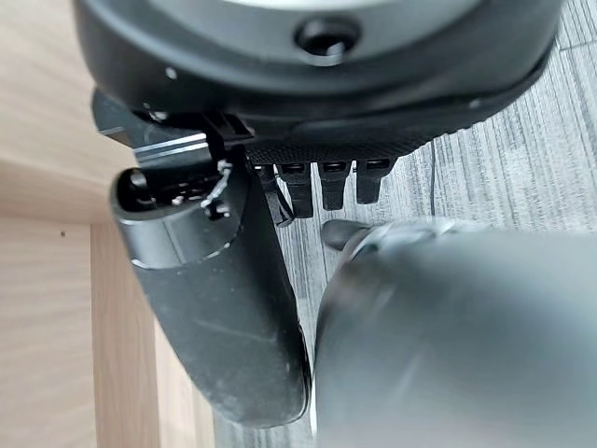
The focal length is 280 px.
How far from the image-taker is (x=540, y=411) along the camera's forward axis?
0.061 metres

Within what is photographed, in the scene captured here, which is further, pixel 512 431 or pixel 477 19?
pixel 512 431

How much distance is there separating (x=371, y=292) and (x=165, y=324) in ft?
0.231

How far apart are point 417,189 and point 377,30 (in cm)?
62.6

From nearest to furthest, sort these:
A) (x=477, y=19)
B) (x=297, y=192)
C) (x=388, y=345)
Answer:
(x=477, y=19), (x=388, y=345), (x=297, y=192)

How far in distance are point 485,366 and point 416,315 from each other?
0.073ft

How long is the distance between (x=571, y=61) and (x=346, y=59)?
0.770 metres

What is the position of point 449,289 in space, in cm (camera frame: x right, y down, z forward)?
(4.8, 1.8, 8.9)

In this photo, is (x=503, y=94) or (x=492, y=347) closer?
(x=503, y=94)

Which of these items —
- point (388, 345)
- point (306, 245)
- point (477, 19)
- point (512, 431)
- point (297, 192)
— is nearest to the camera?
point (477, 19)

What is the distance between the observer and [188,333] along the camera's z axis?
2.66 inches

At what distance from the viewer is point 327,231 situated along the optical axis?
0.652 metres

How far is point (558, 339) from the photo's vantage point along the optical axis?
0.221 ft

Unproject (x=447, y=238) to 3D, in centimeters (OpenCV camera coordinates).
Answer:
(5.7, 0.2, 10.6)

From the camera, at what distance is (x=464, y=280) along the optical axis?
0.089m

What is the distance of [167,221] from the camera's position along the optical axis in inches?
2.11

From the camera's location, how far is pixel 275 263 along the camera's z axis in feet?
0.233

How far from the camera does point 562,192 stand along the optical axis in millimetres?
522

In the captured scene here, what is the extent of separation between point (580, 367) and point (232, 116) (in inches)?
3.64

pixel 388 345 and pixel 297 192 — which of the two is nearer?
pixel 388 345

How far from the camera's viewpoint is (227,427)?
2.215ft

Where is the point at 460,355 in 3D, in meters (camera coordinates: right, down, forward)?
(0.043, 0.032, 0.075)

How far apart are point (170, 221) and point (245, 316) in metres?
0.028
